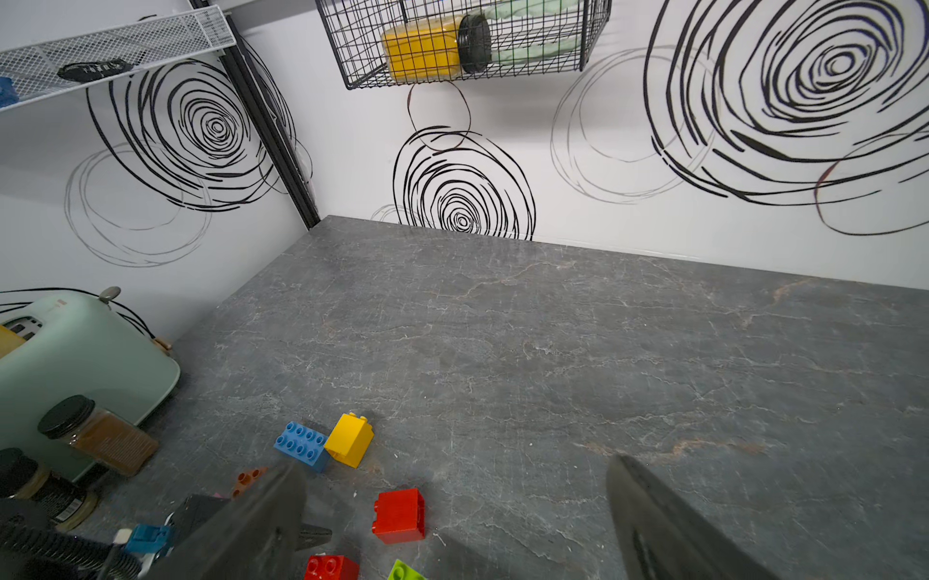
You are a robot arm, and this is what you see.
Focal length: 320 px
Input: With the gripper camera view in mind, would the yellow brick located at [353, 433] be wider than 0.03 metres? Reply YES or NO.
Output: YES
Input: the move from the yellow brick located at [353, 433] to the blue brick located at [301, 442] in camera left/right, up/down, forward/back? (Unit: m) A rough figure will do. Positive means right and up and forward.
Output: [-0.07, -0.02, 0.02]
